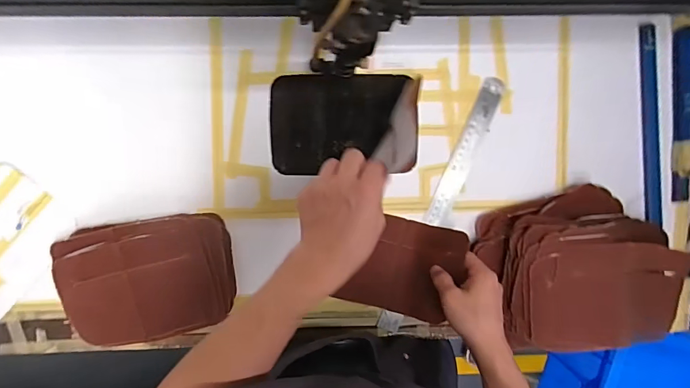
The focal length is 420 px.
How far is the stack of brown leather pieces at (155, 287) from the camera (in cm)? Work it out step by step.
Opposite edges: (56, 291), (234, 265)
True size ≈ 24.6 cm
Size in the image = √((234 - 56)² + (291 - 265)²) = 180 px
Distance from the camera = focal length · true size / size in the image = 420 · 24.6 / 180 = 57.4 cm
